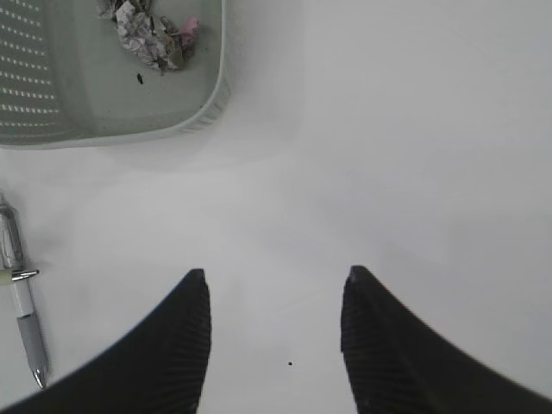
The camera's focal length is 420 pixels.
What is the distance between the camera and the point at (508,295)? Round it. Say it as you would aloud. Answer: Twelve inches
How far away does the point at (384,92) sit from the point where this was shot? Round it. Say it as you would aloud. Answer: Twelve inches
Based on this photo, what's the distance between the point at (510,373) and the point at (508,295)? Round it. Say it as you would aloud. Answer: Two inches
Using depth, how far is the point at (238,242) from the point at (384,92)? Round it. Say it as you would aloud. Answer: Six inches
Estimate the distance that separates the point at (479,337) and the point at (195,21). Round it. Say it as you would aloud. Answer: Twelve inches
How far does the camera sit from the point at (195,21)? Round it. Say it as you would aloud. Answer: Eleven inches
